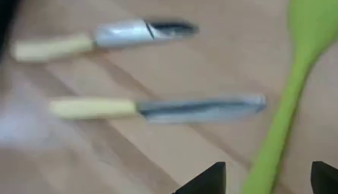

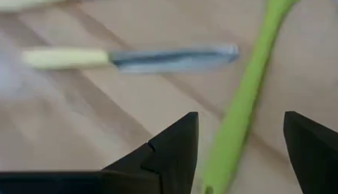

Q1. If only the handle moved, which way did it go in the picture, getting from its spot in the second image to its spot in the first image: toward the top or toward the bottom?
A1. toward the bottom

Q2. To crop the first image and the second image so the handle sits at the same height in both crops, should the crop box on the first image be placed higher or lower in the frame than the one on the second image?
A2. lower

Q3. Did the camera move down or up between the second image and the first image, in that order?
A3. up

